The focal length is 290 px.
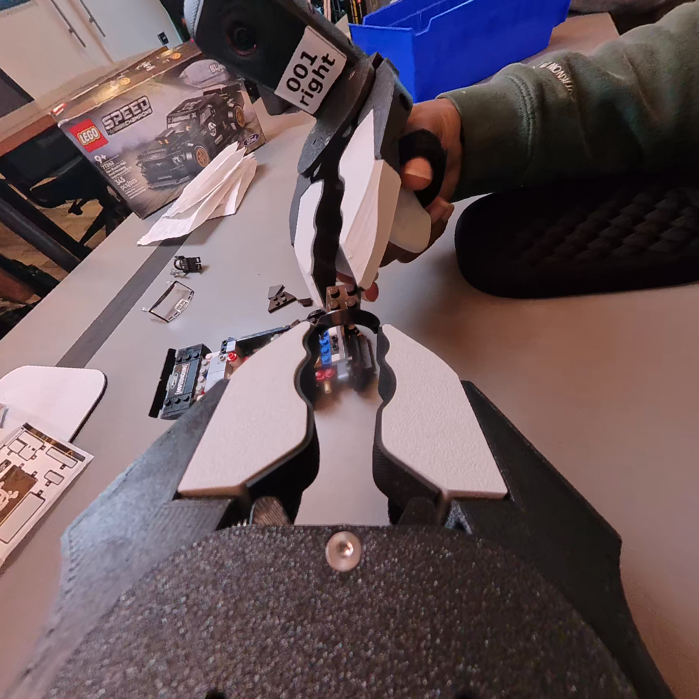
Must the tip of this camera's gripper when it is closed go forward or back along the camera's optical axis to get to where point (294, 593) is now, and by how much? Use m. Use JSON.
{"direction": "back", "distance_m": 0.099}

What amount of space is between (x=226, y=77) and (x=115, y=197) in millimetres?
2035

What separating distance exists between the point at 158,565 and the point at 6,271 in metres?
2.075

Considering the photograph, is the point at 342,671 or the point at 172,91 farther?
the point at 172,91

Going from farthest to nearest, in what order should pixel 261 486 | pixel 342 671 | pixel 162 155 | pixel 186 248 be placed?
pixel 162 155 → pixel 186 248 → pixel 261 486 → pixel 342 671

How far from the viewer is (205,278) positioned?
0.357m

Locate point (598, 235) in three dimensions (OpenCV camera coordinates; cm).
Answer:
(19.0, -8.7, 22.3)

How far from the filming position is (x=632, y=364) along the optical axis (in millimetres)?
188

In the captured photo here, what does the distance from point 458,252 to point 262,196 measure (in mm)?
320

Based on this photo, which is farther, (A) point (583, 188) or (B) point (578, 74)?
(A) point (583, 188)

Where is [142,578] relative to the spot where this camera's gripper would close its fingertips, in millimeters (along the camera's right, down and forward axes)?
(-33, 47, -95)

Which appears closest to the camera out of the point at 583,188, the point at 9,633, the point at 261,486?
the point at 261,486

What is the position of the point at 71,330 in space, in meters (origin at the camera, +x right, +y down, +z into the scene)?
(-0.347, -0.024, 0.367)

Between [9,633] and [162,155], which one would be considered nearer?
[9,633]

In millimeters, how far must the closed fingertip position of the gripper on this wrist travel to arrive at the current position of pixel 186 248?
374

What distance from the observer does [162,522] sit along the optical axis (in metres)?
0.056

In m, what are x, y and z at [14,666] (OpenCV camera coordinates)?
(-0.204, 0.193, 0.179)

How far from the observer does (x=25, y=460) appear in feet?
0.812

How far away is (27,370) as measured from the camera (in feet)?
1.101

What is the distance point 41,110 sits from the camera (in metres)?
1.309

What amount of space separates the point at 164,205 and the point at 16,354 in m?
0.306

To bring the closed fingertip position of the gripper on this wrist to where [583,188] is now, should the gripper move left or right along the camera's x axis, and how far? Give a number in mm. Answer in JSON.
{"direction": "right", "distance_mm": 205}

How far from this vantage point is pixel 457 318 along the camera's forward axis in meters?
0.239

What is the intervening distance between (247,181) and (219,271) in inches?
8.07

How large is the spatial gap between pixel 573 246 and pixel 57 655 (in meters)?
0.304

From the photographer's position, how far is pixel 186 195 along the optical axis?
0.407 meters

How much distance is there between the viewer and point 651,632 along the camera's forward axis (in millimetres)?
127
